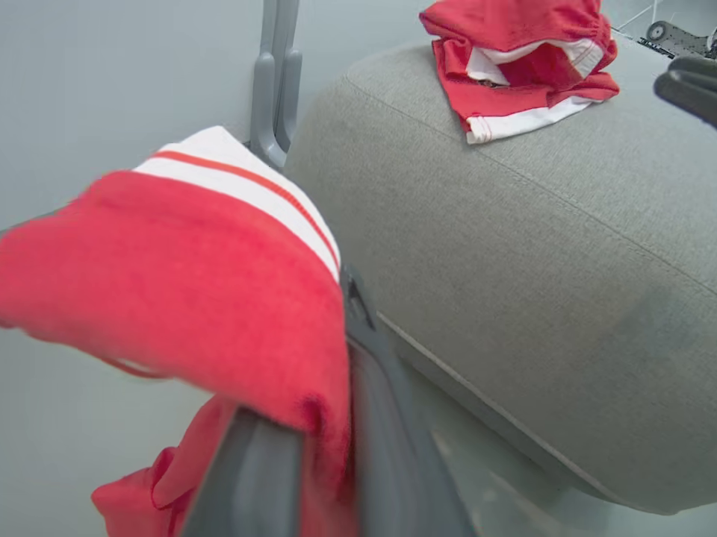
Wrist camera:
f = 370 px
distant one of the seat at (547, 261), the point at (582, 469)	the point at (582, 469)
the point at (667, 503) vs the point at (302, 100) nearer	the point at (667, 503)
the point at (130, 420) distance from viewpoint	38.3 cm
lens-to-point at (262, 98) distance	61.5 cm
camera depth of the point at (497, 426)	44.4 cm
